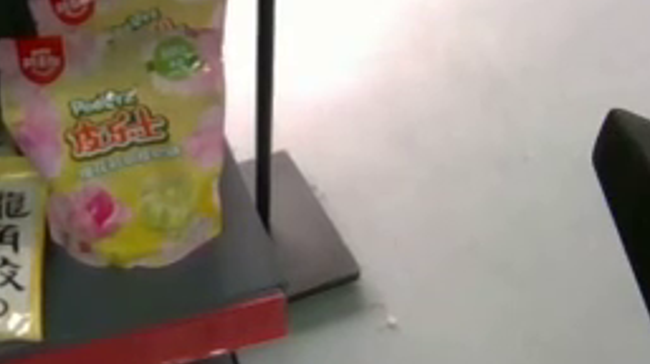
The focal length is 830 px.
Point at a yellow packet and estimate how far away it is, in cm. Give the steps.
Pixel: (107, 102)
Opposite edges: (28, 156), (222, 143)
Size in pixels = sqrt((222 - 28)**2 + (156 - 143)**2) = 194 px
Real size ~ 15.4 cm
Depth = focal length * real size / size in pixels = 830 * 15.4 / 194 = 65.9 cm
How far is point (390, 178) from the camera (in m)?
1.496
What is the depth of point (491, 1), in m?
1.855
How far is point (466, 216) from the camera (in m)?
1.437
